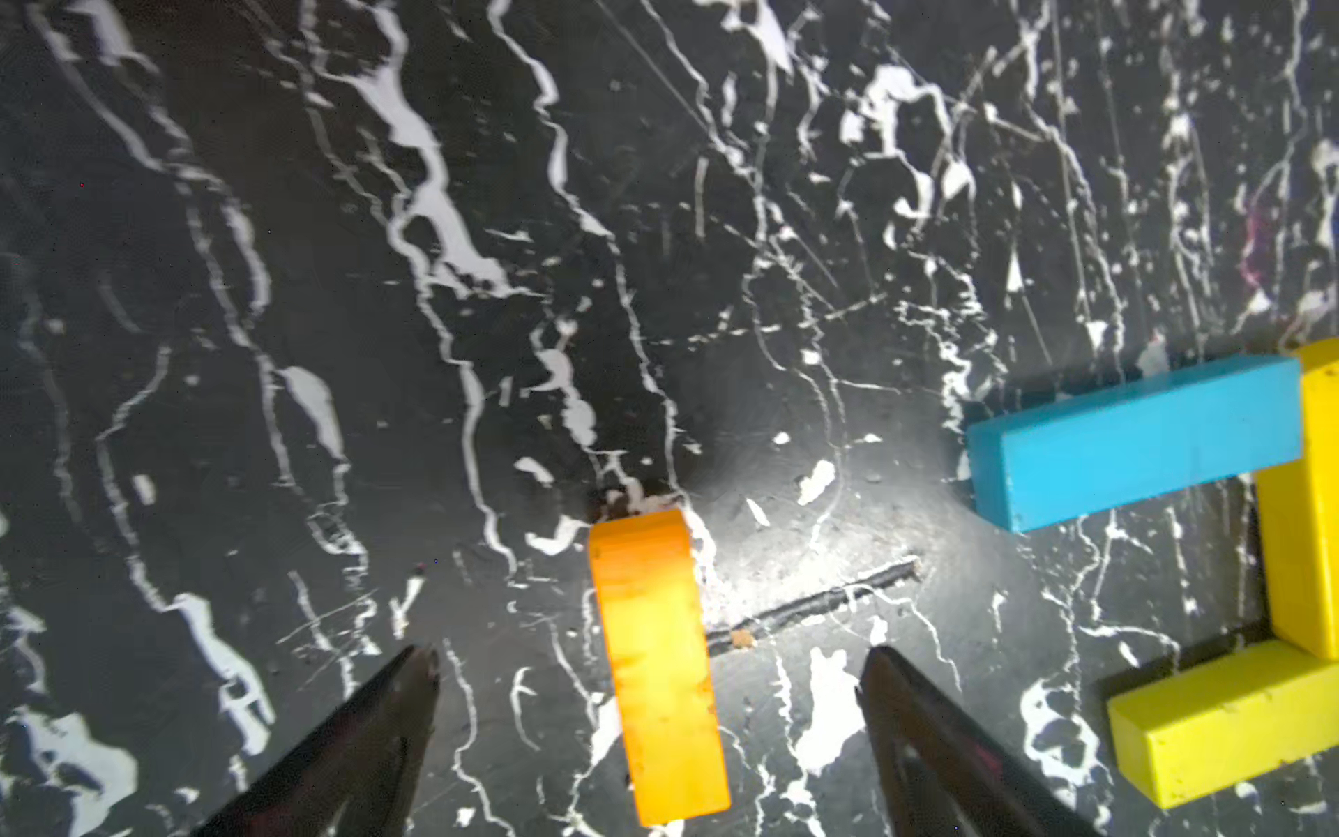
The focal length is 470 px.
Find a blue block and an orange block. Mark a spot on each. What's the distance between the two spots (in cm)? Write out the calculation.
Blue block: at (1134, 443), depth ≈ 13.2 cm
Orange block: at (657, 667), depth ≈ 13.2 cm
Gap in the image plane ≈ 14.7 cm
Depth gap = 13.2 - 13.2 = 0.0 cm
Distance = √(gap in the image plane² + depth gap²) = √(14.7² + 0.0²) = 14.7 cm
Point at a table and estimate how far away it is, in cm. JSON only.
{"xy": [289, 289], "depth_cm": 12.7}
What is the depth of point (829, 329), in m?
0.137
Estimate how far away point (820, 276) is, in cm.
13.5
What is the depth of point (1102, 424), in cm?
13.1
